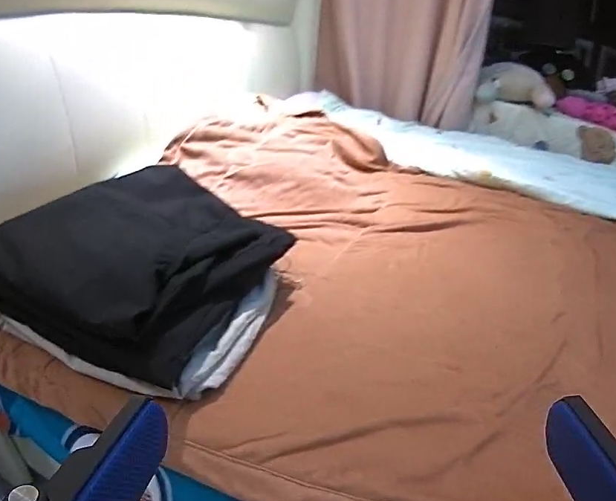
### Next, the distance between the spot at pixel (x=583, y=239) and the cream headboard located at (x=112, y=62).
113.6 centimetres

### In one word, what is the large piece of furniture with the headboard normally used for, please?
Sleeping

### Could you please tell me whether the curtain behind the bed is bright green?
No, it's pinkish.

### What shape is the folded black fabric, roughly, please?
Roughly rectangular

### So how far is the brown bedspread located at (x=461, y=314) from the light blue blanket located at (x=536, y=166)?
99.3 centimetres

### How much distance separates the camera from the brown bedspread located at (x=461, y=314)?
62.2 centimetres

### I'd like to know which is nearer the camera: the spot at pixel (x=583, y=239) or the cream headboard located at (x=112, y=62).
The cream headboard located at (x=112, y=62)

